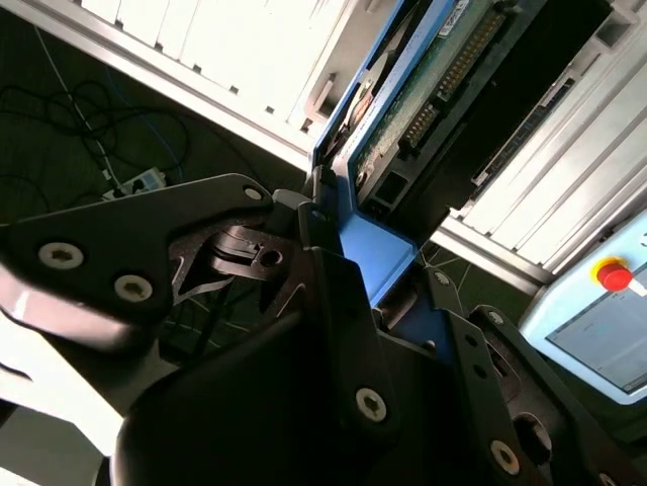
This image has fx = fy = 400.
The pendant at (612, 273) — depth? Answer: about 412 mm
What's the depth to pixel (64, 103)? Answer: about 1237 mm
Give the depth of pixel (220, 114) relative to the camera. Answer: about 408 mm
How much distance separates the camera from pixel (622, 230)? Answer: about 413 mm
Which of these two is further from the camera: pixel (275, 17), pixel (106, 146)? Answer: pixel (106, 146)
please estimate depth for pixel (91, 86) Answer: about 1209 mm
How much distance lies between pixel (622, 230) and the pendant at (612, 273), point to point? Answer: about 47 mm
